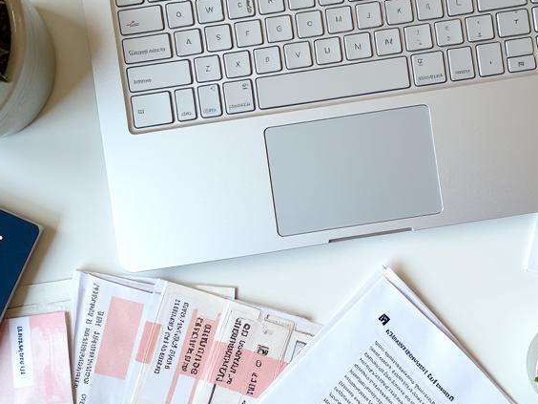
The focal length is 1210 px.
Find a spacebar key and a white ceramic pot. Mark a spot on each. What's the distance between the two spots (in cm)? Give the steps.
Spacebar key: pixel (334, 82), depth ≈ 73.7 cm
White ceramic pot: pixel (17, 71), depth ≈ 68.2 cm
Gap in the image plane ≈ 17.7 cm
Depth gap = 73.7 − 68.2 = 5.5 cm
Straight-line distance = √(gap in the image plane² + depth gap²) = √(17.7² + 5.5²) = 18.5 cm
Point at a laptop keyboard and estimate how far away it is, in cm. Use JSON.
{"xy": [350, 12], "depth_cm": 73.7}
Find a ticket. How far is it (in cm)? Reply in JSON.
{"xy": [190, 397], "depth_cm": 76.3}
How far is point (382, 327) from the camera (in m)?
0.766
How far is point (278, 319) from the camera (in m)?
0.766
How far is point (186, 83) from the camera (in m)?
0.735
